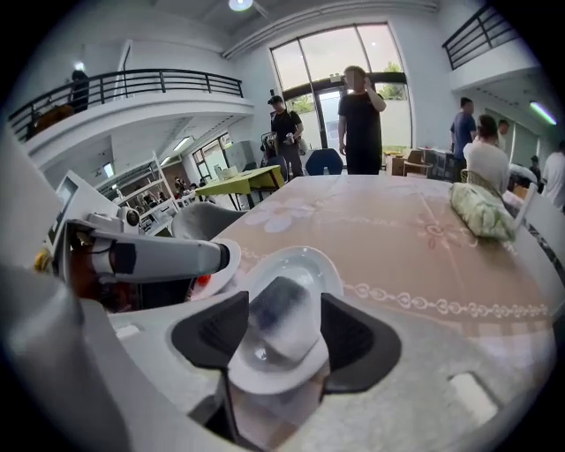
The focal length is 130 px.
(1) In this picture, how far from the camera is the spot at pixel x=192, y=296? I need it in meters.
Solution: 0.16 m or so.
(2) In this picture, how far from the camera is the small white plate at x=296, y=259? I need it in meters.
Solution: 0.18 m or so.
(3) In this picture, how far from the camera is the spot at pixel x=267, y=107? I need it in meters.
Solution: 3.13 m or so.
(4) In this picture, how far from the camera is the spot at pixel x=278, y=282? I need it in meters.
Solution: 0.13 m or so.
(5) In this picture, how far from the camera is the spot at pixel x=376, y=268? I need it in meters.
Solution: 0.15 m or so.
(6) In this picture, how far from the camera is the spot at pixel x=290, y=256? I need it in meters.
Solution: 0.19 m or so.
